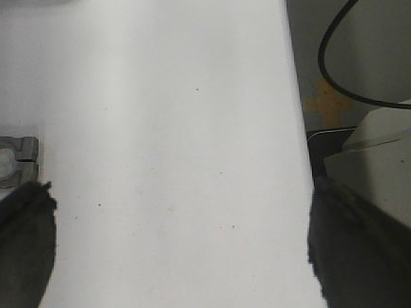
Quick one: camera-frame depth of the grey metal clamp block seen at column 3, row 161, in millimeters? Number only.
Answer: 361
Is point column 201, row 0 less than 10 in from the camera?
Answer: Nope.
